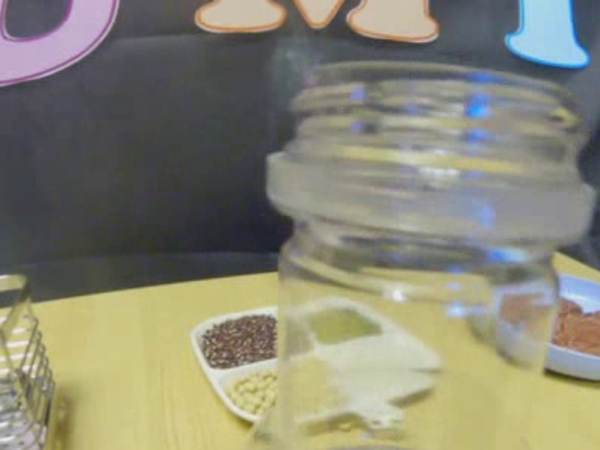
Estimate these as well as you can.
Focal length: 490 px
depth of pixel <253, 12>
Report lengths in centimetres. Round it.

Pixel <253, 12> sits about 60 centimetres away.

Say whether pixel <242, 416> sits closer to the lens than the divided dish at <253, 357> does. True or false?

true

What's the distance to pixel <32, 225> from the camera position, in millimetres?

That's 583 millimetres.

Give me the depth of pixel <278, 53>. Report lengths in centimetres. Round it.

Approximately 63 centimetres.

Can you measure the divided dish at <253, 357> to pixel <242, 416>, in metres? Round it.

Around 0.06 metres, point to point.

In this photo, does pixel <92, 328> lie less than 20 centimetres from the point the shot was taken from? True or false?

false

